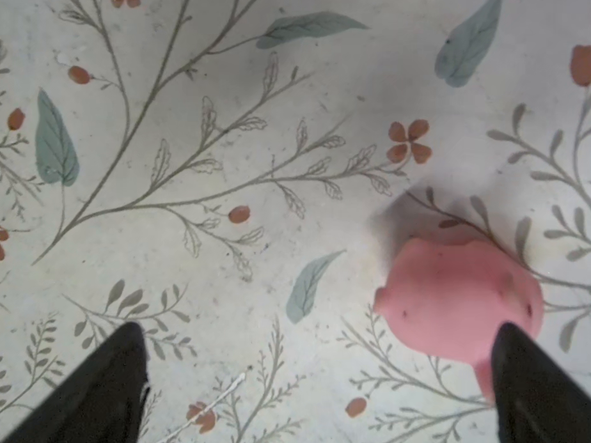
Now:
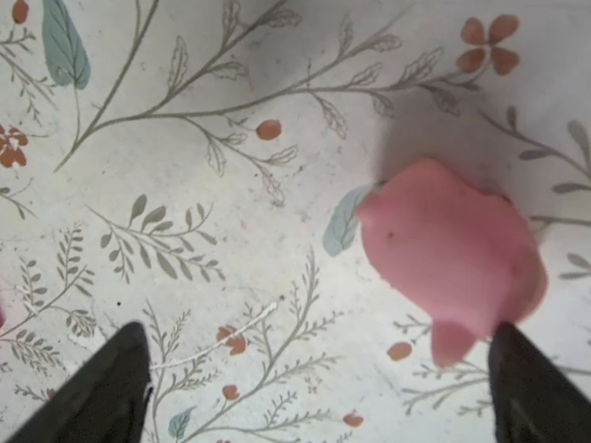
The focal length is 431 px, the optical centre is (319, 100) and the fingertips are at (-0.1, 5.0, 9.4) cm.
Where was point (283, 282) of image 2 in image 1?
[251, 352]
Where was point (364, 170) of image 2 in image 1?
[320, 244]
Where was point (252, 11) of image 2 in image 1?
[226, 118]
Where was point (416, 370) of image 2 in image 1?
[371, 424]
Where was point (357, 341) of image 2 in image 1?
[319, 402]
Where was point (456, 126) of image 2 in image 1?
[390, 204]
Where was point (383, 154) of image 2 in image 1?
[335, 230]
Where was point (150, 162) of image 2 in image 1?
[130, 248]
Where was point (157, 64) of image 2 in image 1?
[142, 162]
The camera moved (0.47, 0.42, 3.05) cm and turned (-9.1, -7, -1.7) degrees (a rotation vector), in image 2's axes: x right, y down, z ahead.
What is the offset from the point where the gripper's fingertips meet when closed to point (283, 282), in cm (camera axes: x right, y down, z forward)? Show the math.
Same point in image 1: (251, 352)
Lens distortion: small
With the camera's turn undone = (251, 352) rotated by (9.1, 7, 1.7) degrees = (301, 264)
Parallax in x = 301 − 283 = 18 px
Pixels from centre = 301 − 319 = -18 px
Depth = (focal length × move right − pixels from centre × move ahead) / parallax = (431 × 0.47 − (-18) × 3.05) / 18 = (202.57 − (-54.9)) / 18 = 257.47 / 18 = 14.3 cm
Right of the camera ≈ -1.2 cm
Down from the camera ≈ 5.7 cm
Offset = (right, down, depth) − fingertips = (-1.2, 5.7, 14.3) − (-0.1, 5.0, 9.4) = (-1.1, 0.7, 4.9) cm
Would closing now pinch that exact spot? no
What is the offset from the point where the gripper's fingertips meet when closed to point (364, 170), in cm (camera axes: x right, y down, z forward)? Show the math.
Same point in image 1: (320, 244)
Lens distortion: small
With the camera's turn undone = (320, 244) rotated by (9.1, 7, 1.7) degrees = (369, 173)
Parallax in x = 369 − 364 = 5 px, too small to triangulate
Depth ≈ 12.0 cm
Right of the camera ≈ 1.3 cm
Down from the camera ≈ 1.8 cm
Offset = (right, down, depth) − fingertips = (1.3, 1.8, 12.0) − (-0.1, 5.0, 9.4) = (1.4, -3.2, 2.6) cm
Would closing now pinch that exact spot? no
